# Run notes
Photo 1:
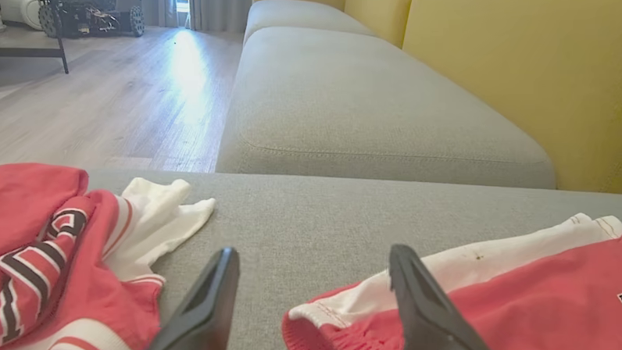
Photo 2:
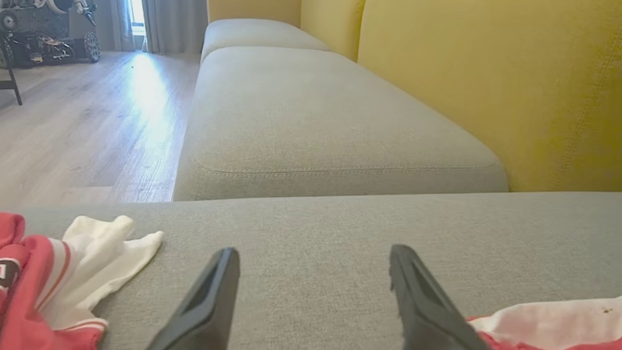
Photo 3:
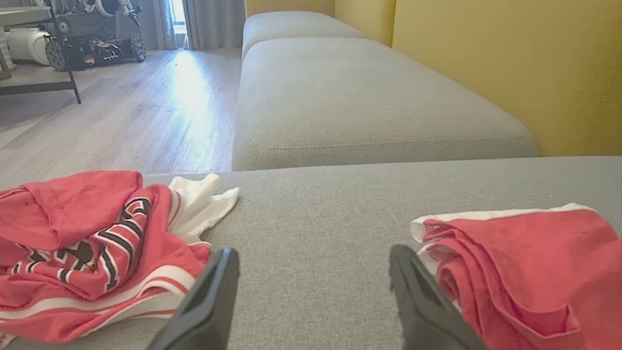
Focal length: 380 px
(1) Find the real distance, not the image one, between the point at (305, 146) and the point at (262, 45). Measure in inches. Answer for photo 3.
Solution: About 36.4 in.
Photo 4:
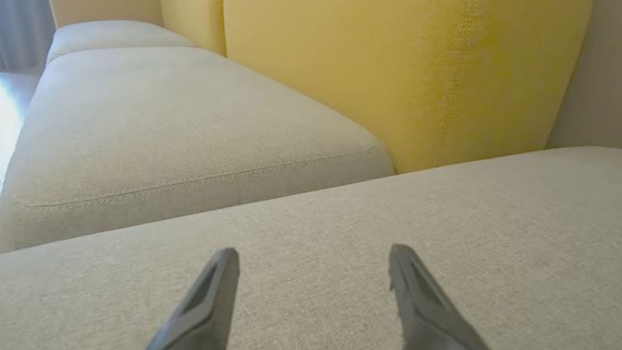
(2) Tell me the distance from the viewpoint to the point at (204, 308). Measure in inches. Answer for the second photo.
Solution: About 3.0 in.
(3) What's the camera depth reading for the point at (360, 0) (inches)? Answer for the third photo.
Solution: About 81.7 in.
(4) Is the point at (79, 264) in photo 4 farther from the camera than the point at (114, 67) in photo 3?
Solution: No.
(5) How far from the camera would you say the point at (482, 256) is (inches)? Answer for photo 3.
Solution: About 7.9 in.
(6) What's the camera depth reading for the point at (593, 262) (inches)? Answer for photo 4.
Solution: About 10.2 in.
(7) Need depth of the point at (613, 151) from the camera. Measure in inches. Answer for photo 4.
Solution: About 21.8 in.
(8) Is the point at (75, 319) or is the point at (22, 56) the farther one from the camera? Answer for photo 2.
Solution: The point at (22, 56).
